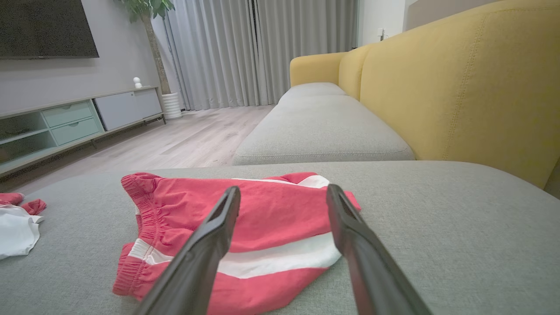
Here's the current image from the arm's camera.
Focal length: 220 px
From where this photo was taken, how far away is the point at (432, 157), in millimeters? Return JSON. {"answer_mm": 577}
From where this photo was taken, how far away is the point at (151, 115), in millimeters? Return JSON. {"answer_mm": 2651}
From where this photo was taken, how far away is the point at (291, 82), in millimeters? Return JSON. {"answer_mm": 2752}
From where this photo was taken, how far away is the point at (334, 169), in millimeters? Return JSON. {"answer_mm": 427}
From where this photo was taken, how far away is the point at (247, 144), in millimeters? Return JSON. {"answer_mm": 713}
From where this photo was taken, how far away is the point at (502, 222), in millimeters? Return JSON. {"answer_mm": 254}
